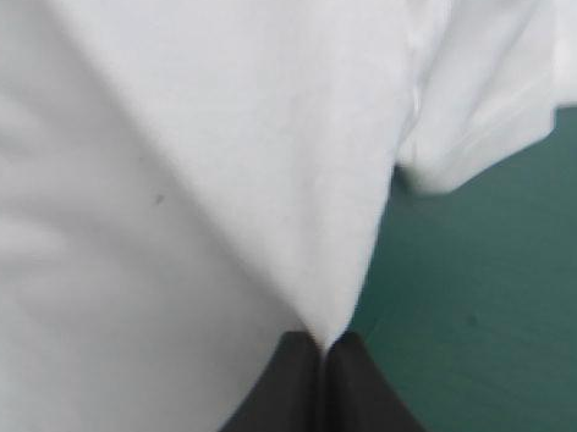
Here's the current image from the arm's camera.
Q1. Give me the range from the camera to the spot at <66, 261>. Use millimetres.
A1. Approx. 232 mm.

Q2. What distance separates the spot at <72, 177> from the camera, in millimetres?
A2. Approx. 229 mm.

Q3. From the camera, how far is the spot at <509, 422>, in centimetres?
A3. Approx. 23.0 cm.

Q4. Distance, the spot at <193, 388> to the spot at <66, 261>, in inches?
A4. Approx. 2.7 in.

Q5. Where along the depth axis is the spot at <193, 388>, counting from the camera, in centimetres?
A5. Approx. 23.0 cm.

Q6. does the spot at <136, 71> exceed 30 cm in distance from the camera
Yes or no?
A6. No.

